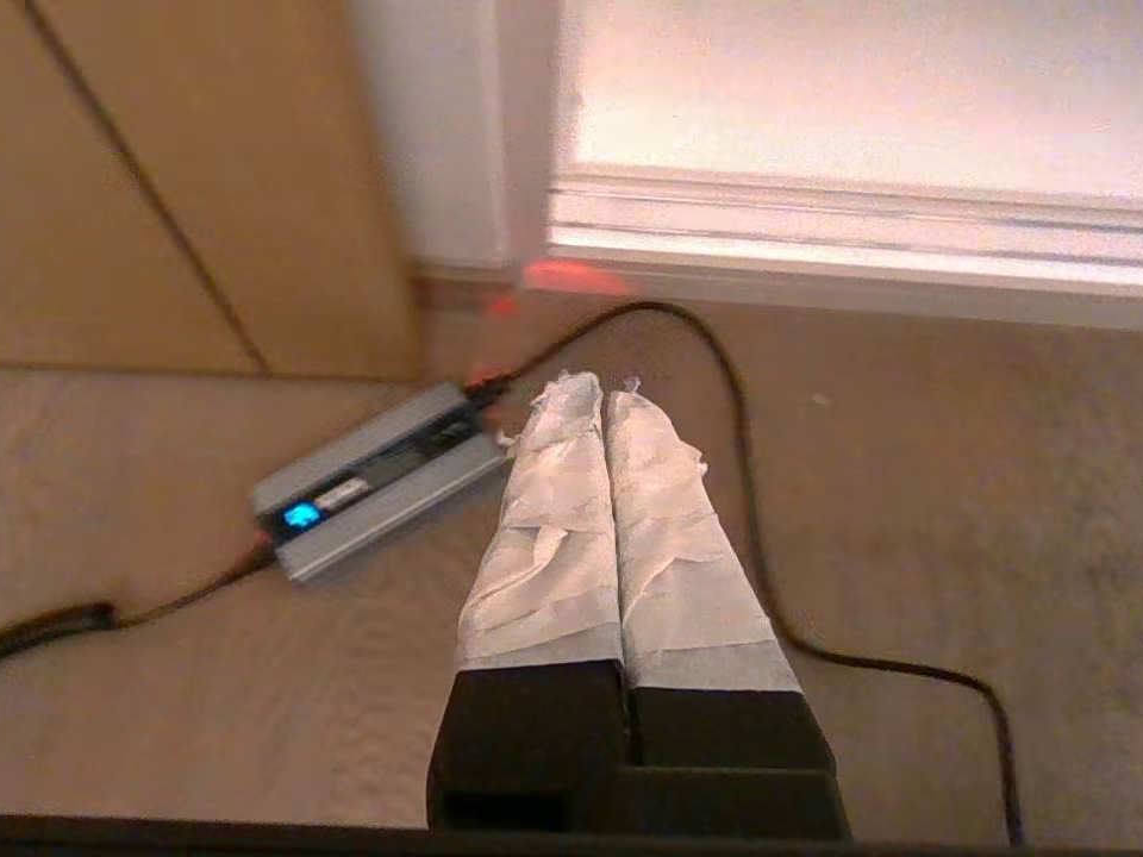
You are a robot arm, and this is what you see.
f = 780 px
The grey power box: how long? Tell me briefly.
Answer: 21.4 centimetres.
